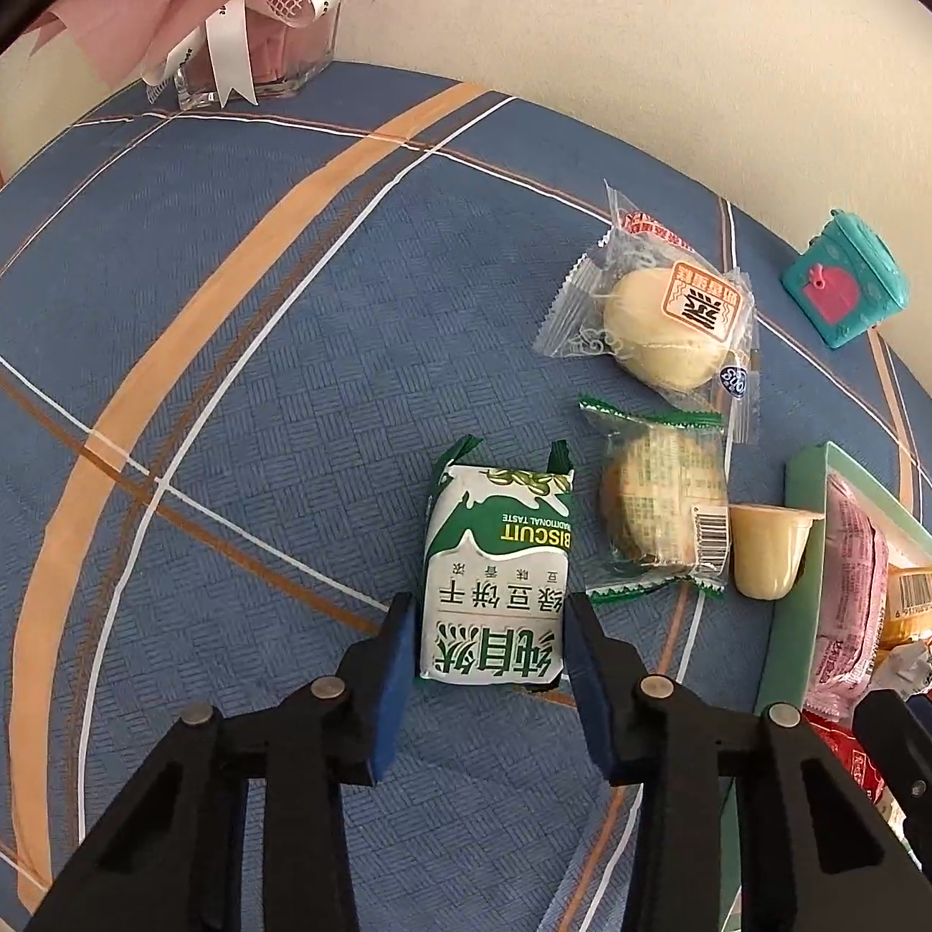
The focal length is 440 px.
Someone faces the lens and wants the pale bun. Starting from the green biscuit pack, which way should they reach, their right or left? left
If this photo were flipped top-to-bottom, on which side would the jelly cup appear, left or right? right
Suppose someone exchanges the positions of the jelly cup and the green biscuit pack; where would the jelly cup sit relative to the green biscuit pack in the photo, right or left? left
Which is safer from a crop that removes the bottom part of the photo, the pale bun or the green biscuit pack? the pale bun
